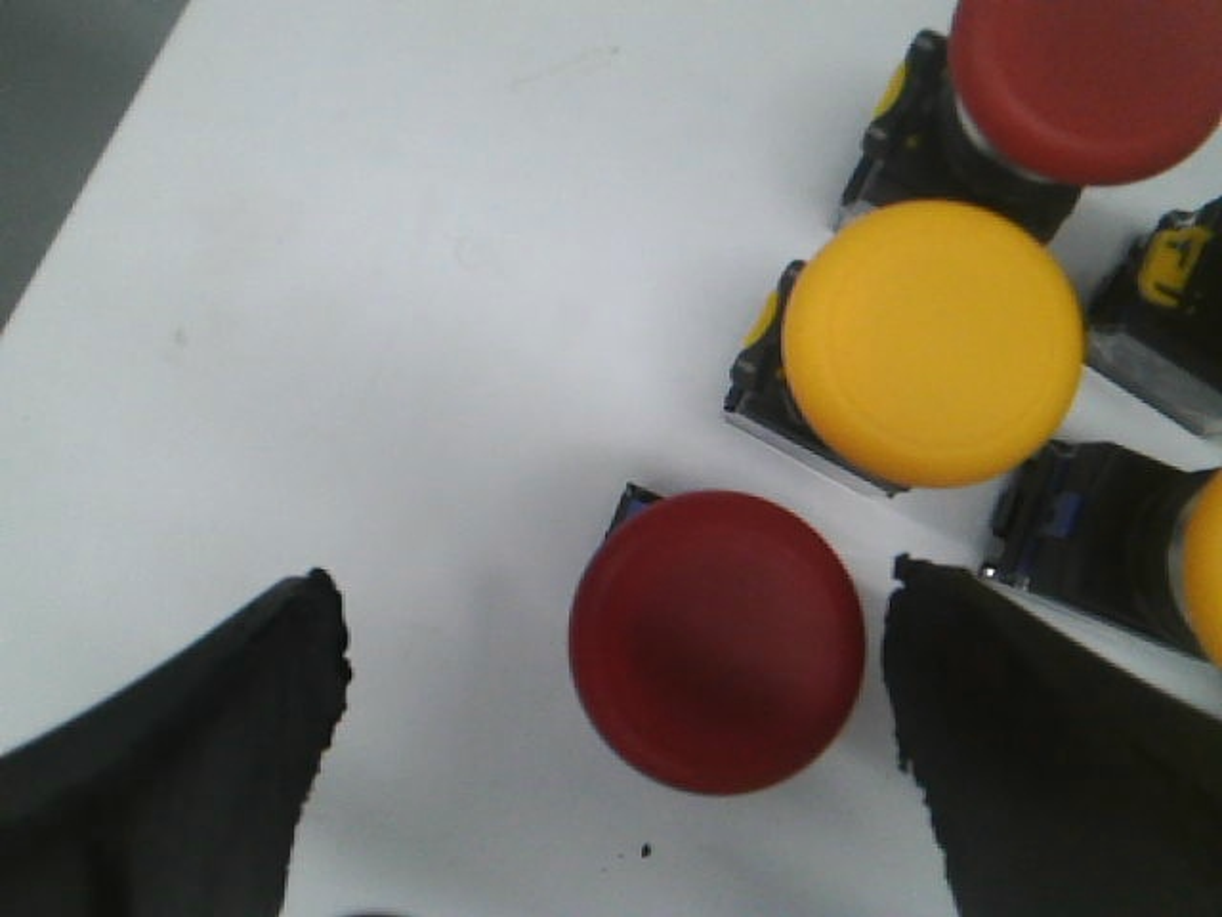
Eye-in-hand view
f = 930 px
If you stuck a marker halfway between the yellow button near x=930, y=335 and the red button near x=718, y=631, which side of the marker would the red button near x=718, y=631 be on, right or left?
Left.
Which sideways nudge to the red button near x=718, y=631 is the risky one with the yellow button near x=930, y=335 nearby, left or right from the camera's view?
Right.
